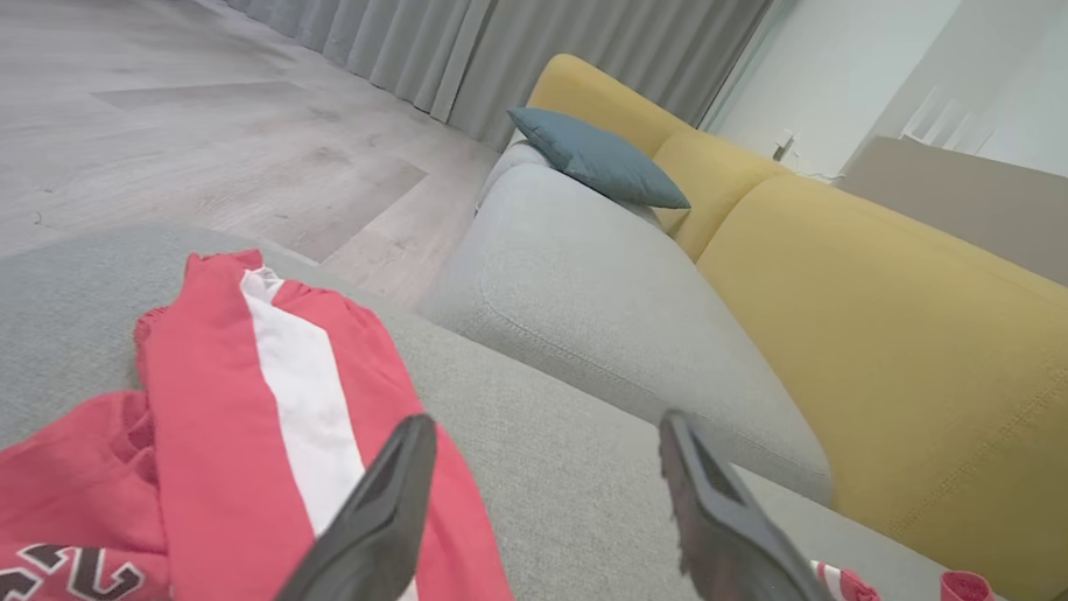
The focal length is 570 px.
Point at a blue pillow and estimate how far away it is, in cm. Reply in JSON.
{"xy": [587, 153], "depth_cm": 163.6}
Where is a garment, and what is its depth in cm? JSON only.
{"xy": [27, 596], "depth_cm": 14.3}
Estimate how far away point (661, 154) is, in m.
2.578
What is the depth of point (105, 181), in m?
1.079
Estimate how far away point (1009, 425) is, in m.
0.635
